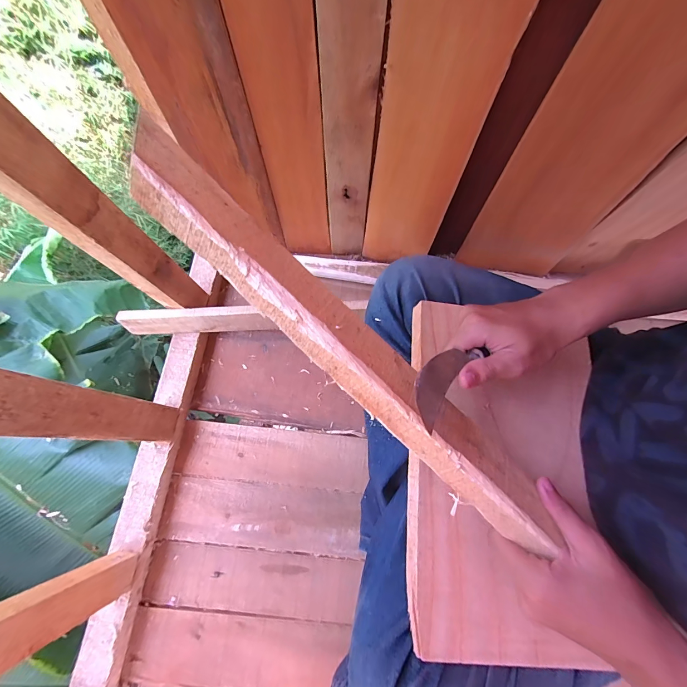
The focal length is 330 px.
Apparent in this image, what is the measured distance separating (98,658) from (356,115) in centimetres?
74.6

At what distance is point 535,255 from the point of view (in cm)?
58.6

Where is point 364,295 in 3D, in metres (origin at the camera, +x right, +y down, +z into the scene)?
(0.039, -0.090, 0.622)

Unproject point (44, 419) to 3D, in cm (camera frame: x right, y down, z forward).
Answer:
(-27.5, 7.0, 30.6)

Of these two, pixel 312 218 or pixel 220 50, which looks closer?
pixel 220 50

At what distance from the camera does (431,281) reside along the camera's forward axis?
402 millimetres

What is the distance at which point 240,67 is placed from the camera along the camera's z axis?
332 millimetres

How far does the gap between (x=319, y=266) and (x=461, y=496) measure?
17.84 inches

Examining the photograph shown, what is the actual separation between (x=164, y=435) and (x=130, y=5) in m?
0.49

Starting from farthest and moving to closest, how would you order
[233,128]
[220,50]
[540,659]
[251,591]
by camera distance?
[251,591] → [233,128] → [220,50] → [540,659]

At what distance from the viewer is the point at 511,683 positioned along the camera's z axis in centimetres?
30.0

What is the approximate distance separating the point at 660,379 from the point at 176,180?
429 mm

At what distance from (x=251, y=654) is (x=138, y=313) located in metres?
0.52

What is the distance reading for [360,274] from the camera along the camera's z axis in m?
0.61

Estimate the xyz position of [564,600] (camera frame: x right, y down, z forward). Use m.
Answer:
(0.157, 0.183, 0.237)

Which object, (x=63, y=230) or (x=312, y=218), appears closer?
(x=63, y=230)

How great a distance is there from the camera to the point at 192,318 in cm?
52.7

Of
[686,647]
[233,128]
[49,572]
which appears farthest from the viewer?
[49,572]

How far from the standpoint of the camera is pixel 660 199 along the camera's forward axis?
454 millimetres

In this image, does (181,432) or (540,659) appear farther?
(181,432)

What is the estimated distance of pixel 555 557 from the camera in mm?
257

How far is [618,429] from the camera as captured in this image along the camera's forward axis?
0.33m

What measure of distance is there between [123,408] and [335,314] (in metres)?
0.32
